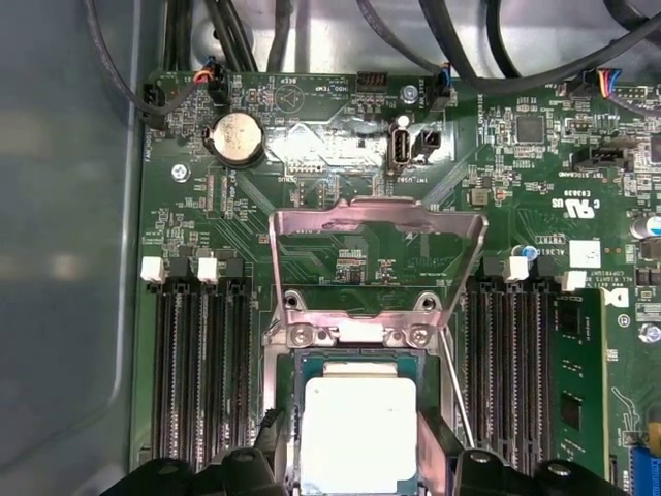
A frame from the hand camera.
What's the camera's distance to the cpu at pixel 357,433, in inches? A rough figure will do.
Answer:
6 inches.
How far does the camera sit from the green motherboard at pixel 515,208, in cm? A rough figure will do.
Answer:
17 centimeters.
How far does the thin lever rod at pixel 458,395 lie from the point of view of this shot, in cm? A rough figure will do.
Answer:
16 centimeters.
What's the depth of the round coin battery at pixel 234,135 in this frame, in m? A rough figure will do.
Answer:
0.16 meters.
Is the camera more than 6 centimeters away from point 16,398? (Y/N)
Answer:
Y.
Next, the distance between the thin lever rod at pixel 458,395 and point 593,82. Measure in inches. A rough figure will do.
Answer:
5 inches.
